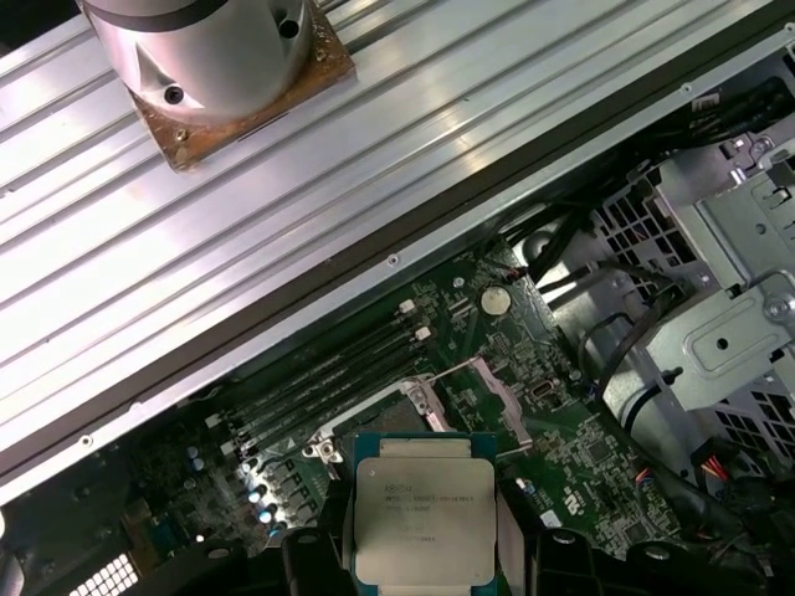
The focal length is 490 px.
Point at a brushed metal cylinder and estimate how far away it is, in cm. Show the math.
Location: (208, 62)
Opposite edges: (111, 62), (303, 62)
Span in pixels = 303 − 111 = 192 px
Real span ≈ 12.8 cm
Distance = focal length × real span ÷ span in pixels = 490 × 12.8 ÷ 192 = 32.7 cm
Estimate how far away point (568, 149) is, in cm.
19.4
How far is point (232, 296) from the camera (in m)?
0.357
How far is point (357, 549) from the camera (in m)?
0.145
